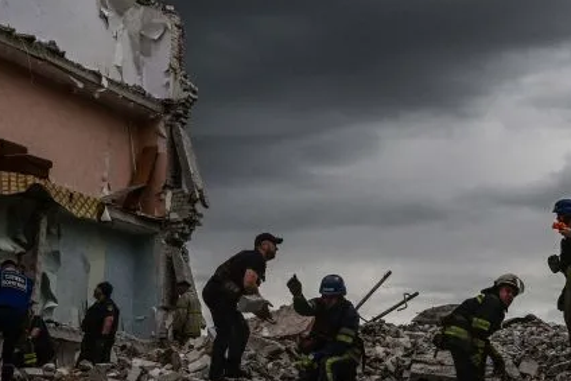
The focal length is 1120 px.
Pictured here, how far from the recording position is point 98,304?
47.4 feet

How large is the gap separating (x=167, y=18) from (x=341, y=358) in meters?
13.4

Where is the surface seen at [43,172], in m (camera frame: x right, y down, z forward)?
(-4.08, -0.30, 19.54)

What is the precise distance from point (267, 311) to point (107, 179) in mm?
6671

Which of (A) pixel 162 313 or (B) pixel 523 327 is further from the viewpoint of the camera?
(A) pixel 162 313

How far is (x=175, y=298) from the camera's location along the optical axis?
21750mm

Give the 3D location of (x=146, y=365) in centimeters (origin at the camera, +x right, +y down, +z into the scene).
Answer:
(-159, 201, 1319)

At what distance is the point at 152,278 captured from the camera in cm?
2156

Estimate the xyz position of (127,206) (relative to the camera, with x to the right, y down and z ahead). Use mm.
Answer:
(-2977, 302, 21689)

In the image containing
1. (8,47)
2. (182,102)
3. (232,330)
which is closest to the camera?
(232,330)

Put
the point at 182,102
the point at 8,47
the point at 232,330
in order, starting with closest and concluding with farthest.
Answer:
1. the point at 232,330
2. the point at 8,47
3. the point at 182,102

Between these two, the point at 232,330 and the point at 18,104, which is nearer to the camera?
the point at 232,330

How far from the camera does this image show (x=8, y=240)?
61.6 ft

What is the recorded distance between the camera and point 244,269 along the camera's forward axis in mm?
12337

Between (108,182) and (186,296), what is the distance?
126 inches

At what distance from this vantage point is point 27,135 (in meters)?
19.8

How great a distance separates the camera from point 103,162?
70.2 feet

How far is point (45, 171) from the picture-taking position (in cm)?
1958

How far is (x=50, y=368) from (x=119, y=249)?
747cm

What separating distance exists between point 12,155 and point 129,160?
3287 mm

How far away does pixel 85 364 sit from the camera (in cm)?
1368

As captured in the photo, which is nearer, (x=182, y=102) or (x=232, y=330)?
(x=232, y=330)

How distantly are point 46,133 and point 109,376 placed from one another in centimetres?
821
